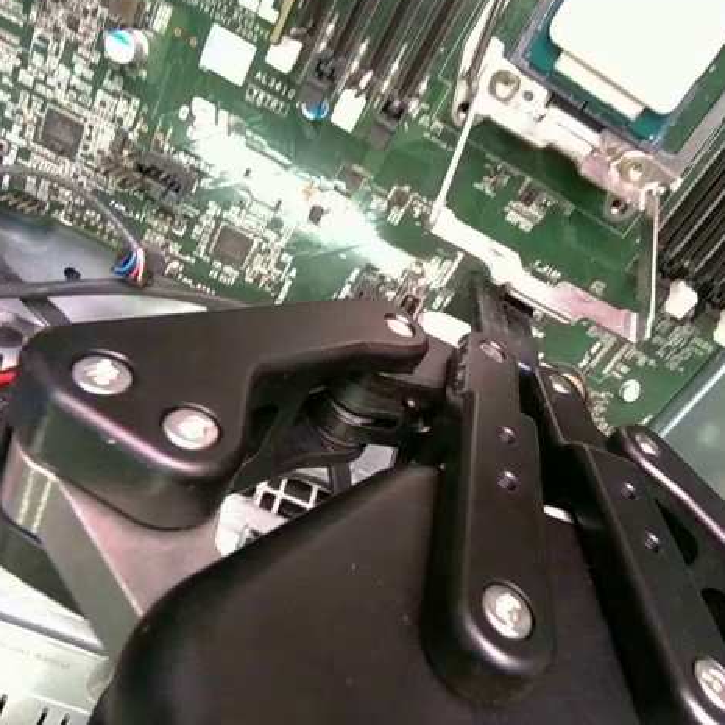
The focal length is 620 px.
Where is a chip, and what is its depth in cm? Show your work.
Position in the image: (63, 131)
Opposite edges: (42, 125), (80, 139)
Apparent size = √((80 - 42)² + (139 - 125)²) = 40 px
True size ≈ 1.1 cm
Distance from the camera = focal length · true size / apparent size = 620 · 1.1 / 40 = 17.1 cm
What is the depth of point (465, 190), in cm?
19.3
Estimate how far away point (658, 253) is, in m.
0.194
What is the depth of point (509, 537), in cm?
7.2
